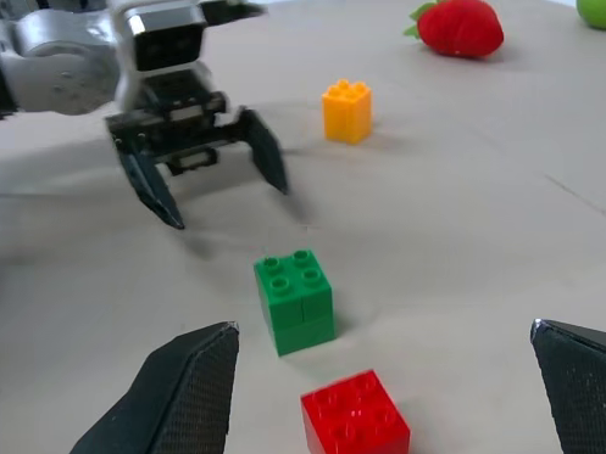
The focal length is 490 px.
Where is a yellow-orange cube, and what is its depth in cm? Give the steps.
Location: (344, 101)
Opposite edges: (346, 80), (346, 141)
Apparent size = 141 - 80 = 61 px
True size ≈ 4.9 cm
Distance from the camera = focal length * true size / apparent size = 490 * 4.9 / 61 = 39.4 cm
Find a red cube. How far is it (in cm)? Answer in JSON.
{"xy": [359, 436], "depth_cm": 16.4}
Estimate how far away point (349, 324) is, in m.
0.253
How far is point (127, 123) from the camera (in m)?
0.307
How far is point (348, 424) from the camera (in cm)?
16.5
